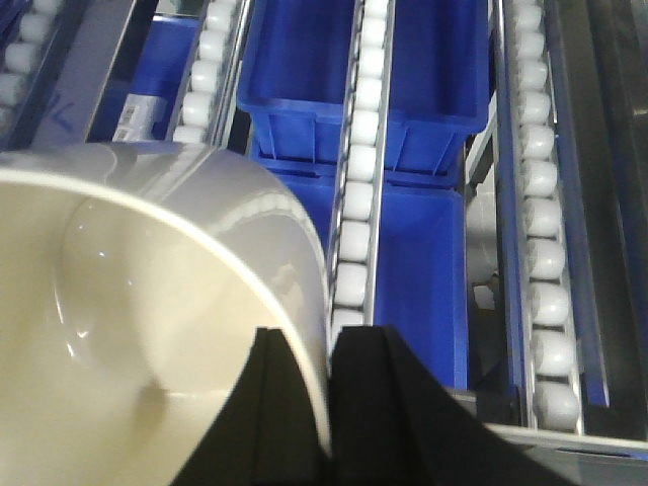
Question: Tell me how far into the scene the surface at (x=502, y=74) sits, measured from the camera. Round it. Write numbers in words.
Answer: forty-seven centimetres

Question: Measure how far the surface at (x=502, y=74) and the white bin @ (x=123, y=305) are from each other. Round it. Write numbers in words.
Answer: forty-two centimetres

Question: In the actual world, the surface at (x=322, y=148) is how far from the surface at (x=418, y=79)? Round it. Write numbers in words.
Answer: twenty-four centimetres

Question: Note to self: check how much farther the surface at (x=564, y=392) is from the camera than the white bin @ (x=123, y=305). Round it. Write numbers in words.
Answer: eighteen centimetres

